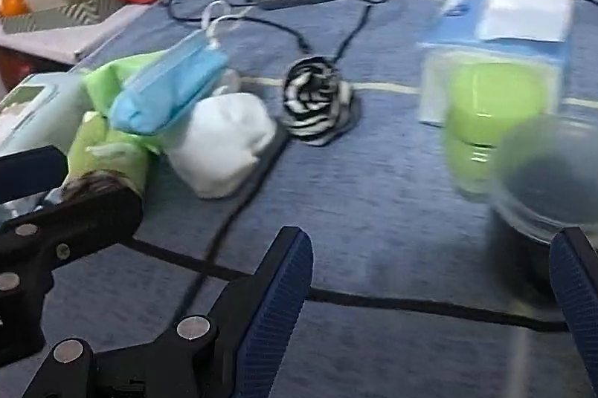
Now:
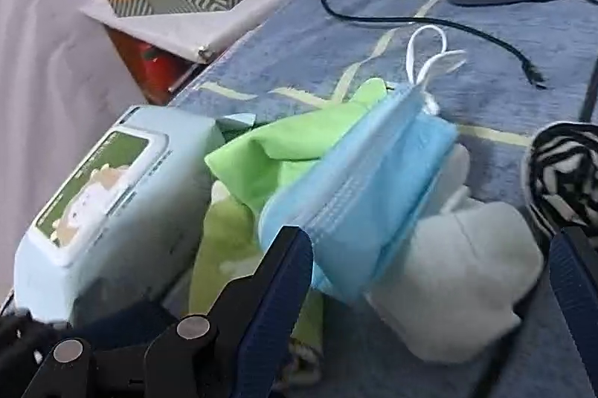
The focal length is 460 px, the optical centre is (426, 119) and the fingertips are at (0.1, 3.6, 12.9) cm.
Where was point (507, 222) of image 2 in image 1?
[251, 102]
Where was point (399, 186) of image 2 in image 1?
[186, 79]
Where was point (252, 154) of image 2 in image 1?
[109, 76]
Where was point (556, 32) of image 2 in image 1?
[327, 19]
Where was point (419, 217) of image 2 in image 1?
[198, 99]
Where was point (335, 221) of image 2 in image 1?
[147, 84]
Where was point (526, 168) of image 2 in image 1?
[281, 92]
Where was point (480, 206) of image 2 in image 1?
[236, 93]
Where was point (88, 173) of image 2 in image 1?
[1, 110]
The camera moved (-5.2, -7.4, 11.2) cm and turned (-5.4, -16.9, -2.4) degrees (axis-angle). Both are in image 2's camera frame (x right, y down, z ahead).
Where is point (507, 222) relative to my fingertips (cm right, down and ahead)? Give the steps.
Same point in image 1: (251, 102)
Lens distortion: small
Corrected for the turn = (251, 102) rotated by (5.4, 16.9, 2.4) degrees = (395, 56)
Parallax in y = 56 − 222 = -166 px
Pixels from centre = 56 − 119 = -63 px
Depth = (focal length × move down − pixels from centre × move ahead) ÷ parallax = (460 × (-7.4) − (-63) × 11.2) ÷ (-166) = (-3404 − (-705.6)) ÷ (-166) = -2698.4 ÷ (-166) = 16.3 cm
Right of the camera ≈ 3.0 cm
Down from the camera ≈ 3.7 cm
Offset = (right, down, depth) − fingertips = (3.0, 3.7, 16.3) − (0.1, 3.6, 12.9) = (2.9, 0.1, 3.4) cm
If I closed now, would that point be between the fingertips? no
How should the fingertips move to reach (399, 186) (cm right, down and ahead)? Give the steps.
Same point in image 1: (186, 79)
Lens distortion: noticeable, but triangulation still works here
Corrected for the turn = (186, 79) rotated by (5.4, 16.9, 2.4) degrees = (340, 34)
Parallax in y = 34 − 186 = -152 px
Pixels from centre = 34 − 119 = -85 px
Depth = (focal length × move down − pixels from centre × move ahead) ÷ parallax = (460 × (-7.4) − (-85) × 11.2) ÷ (-152) = (-3404 − (-952)) ÷ (-152) = -2452 ÷ (-152) = 16.1 cm
Right of the camera = (x − centre x) × depth ÷ focal length = (399 − 426) × 16.1 ÷ 460 = -0.9 cm
Down from the camera = (y − centre y) × depth ÷ focal length = (186 − 119) × 16.1 ÷ 460 = 2.3 cm
Offset = (right, down, depth) − fingertips = (-0.9, 2.3, 16.1) − (0.1, 3.6, 12.9) = (-1.0, -1.3, 3.2) cm
If I closed now, would that point be between the fingertips? no
